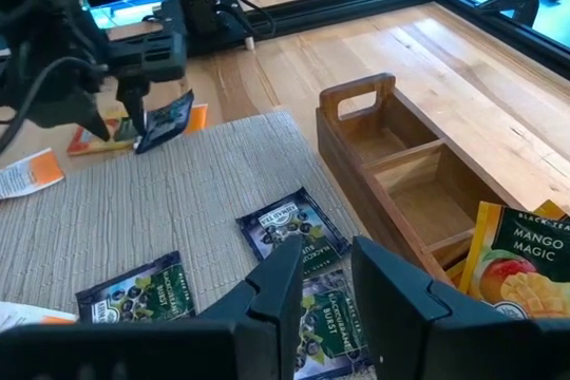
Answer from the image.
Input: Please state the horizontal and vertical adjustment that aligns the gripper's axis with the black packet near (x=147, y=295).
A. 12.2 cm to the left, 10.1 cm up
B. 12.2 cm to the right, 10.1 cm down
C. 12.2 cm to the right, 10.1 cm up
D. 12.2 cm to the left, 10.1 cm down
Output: D. 12.2 cm to the left, 10.1 cm down
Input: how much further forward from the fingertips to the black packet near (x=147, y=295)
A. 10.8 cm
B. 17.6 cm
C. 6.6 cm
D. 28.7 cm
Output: A. 10.8 cm
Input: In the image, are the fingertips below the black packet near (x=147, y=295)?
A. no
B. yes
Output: A. no
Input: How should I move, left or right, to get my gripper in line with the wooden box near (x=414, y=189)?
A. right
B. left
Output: A. right
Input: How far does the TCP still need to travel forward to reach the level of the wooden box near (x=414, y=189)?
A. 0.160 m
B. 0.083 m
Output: A. 0.160 m
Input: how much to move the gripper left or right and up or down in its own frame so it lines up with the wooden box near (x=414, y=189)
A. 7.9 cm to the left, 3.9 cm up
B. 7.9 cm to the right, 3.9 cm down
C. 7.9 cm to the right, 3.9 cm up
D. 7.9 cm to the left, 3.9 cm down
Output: B. 7.9 cm to the right, 3.9 cm down
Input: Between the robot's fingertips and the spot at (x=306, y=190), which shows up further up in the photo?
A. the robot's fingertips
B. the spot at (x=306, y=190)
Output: B. the spot at (x=306, y=190)
